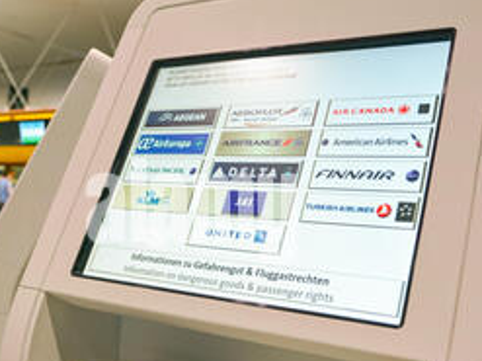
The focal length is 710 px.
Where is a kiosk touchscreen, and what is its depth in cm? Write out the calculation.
Pixel: (278, 176)
Endpoints: (79, 258), (438, 121)
Apparent size = √((438 - 79)² + (258 - 121)²) = 384 px
Actual size ≈ 41.9 cm
Distance = focal length × actual size / apparent size = 710 × 41.9 / 384 = 77.5 cm
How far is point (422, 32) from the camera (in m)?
0.743
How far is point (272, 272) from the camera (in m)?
0.737
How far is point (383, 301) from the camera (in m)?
0.676
